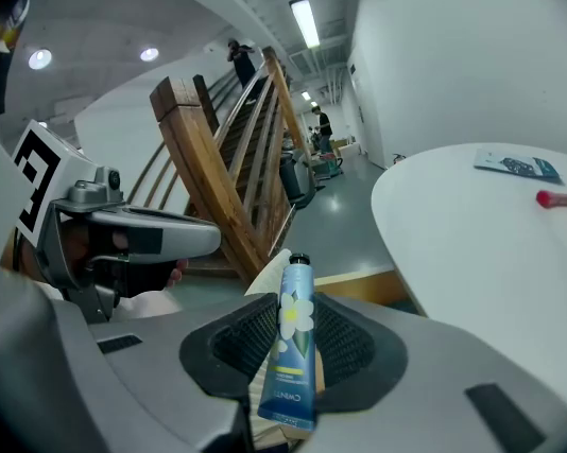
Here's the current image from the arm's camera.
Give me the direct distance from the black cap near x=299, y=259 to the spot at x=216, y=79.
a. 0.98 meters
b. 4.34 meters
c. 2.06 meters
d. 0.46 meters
b.
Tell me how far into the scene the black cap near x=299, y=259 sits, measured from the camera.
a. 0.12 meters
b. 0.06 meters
a.
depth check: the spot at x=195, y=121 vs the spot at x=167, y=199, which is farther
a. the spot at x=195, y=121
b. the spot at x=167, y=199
b.
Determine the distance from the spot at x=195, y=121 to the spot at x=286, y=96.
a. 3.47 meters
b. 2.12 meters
b.
